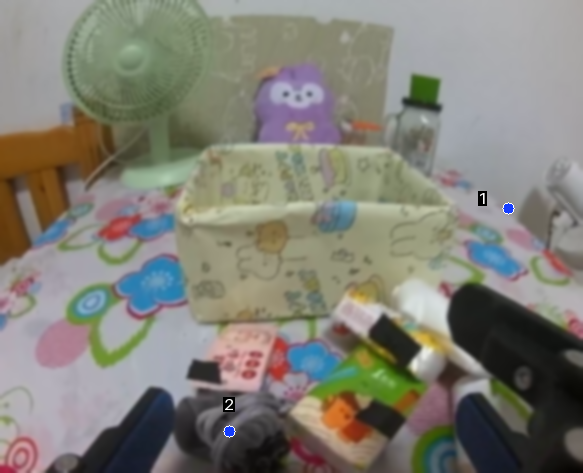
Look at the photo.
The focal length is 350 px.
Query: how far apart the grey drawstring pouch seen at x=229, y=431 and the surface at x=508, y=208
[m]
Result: about 0.92 meters
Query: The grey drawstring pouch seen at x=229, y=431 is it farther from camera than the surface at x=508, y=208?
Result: no
